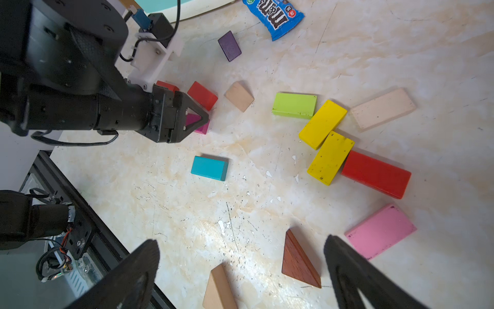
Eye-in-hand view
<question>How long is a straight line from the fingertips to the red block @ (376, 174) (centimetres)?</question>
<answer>18.9</answer>
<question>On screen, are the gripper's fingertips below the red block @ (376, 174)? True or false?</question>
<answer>true</answer>
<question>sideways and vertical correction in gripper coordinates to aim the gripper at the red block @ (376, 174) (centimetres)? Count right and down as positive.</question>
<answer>(15.5, 2.6)</answer>
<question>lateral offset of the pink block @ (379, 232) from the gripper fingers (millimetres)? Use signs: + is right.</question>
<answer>148</answer>
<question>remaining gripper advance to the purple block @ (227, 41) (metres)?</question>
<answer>0.313</answer>
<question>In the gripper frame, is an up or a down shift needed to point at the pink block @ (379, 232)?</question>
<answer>down</answer>
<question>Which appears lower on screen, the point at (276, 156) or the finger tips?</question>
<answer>the finger tips</answer>
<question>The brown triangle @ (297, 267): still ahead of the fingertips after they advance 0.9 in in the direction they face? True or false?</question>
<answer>true</answer>
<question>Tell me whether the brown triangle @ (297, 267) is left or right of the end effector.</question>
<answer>right</answer>
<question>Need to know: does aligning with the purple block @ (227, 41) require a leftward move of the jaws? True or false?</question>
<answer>true</answer>
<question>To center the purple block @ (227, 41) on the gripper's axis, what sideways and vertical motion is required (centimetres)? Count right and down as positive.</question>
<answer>(-2.9, -11.1)</answer>
